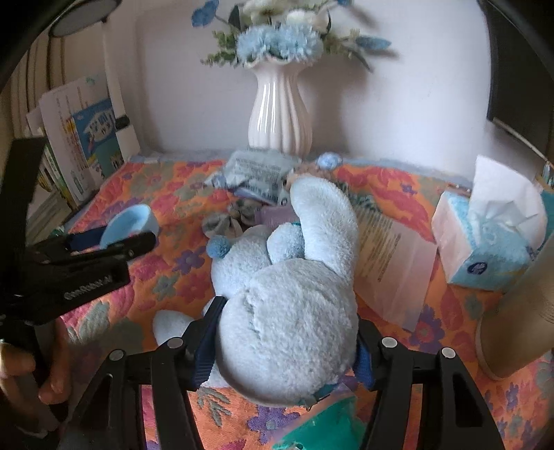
How far from the camera would you say pixel (300,126) is?
A. 12 cm
B. 25 cm
C. 6 cm
D. 3 cm
B
What's the depth to pixel (159,294)?
A. 17 cm
B. 31 cm
A
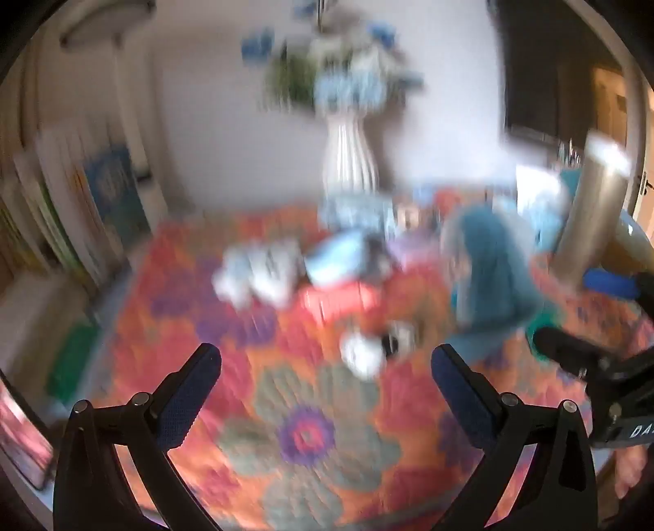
How far from the camera would you say pixel (474,279) is?
A. 26 cm
B. 17 cm
B
What's the depth to pixel (171,348)?
A. 11 cm
B. 21 cm
C. 40 cm
D. 6 cm
B
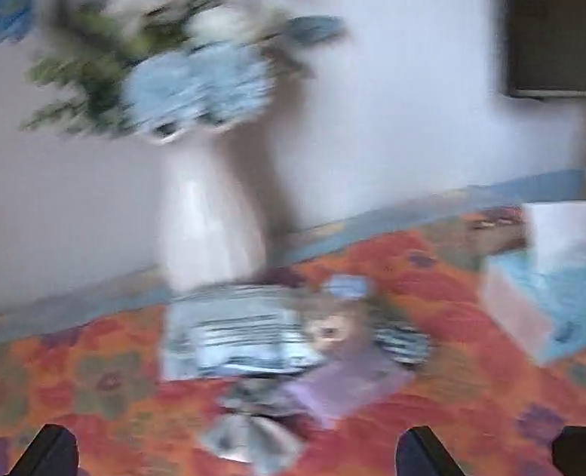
How far from the camera would you say pixel (562,281) is?
A. 9 cm
B. 16 cm
C. 31 cm
D. 59 cm
C
What's the depth to pixel (17,385)?
A. 23 cm
B. 16 cm
C. 11 cm
D. 32 cm
D
